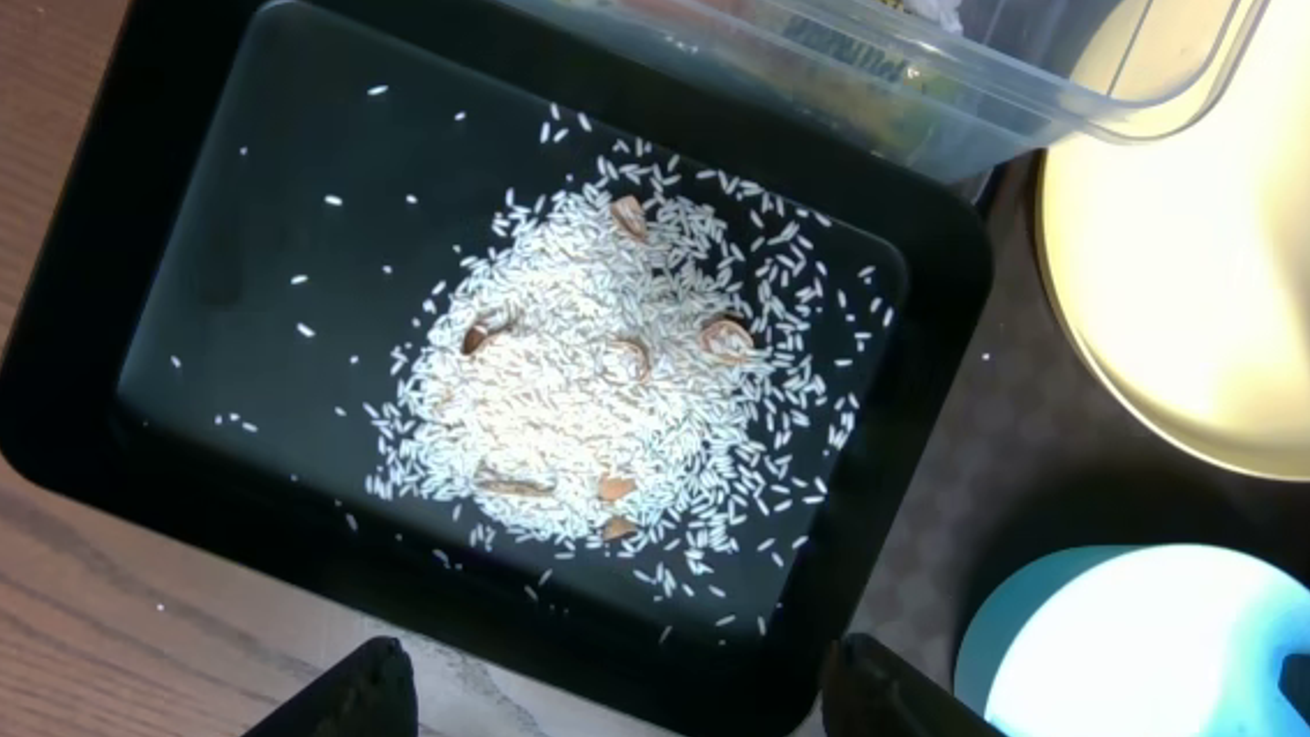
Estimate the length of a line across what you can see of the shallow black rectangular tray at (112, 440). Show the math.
True span ≈ 27.5 cm
Opposite edges: (73, 168), (902, 492)
Span in the image = √((902 - 73)² + (492 - 168)²) = 890 px
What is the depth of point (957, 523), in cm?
26.8
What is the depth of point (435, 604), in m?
0.250
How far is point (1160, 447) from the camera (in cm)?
26.8
